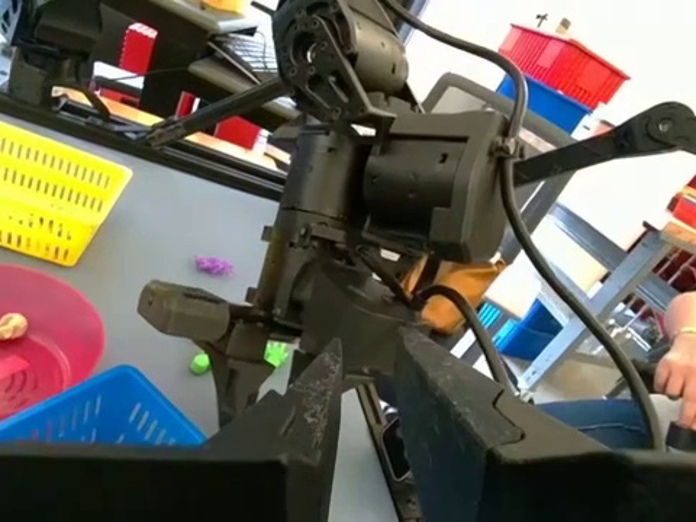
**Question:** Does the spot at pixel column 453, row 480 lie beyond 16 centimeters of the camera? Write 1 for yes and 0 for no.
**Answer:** 0

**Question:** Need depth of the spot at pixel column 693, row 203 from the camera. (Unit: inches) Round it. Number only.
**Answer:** 74

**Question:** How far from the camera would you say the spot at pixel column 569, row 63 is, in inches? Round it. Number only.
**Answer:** 89

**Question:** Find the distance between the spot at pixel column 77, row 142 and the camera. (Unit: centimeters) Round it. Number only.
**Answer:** 55

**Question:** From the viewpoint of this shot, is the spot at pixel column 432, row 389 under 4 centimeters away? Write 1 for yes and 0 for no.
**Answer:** 0

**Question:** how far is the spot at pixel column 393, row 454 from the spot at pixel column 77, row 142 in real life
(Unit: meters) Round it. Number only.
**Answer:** 0.50

